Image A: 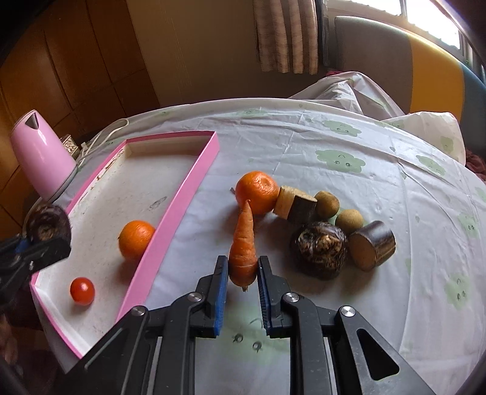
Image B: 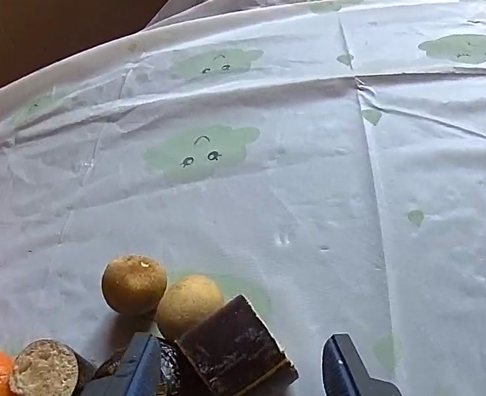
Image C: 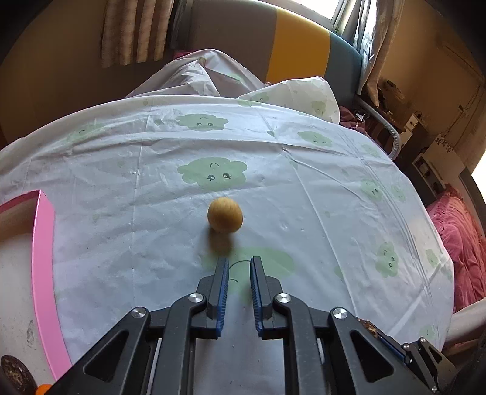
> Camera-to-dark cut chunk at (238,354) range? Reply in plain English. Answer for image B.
Looks like 117 mm.
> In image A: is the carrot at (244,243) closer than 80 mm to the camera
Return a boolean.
False
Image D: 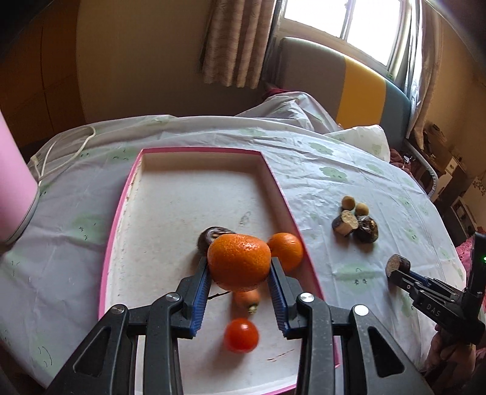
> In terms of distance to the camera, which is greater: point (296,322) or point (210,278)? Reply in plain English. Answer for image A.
Looks like point (210,278).
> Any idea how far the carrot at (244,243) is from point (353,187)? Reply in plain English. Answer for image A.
I get 145 mm.
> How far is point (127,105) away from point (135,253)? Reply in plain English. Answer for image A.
That's roughly 1560 mm.
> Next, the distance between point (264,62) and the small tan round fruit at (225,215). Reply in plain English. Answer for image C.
My estimate is 898 mm.
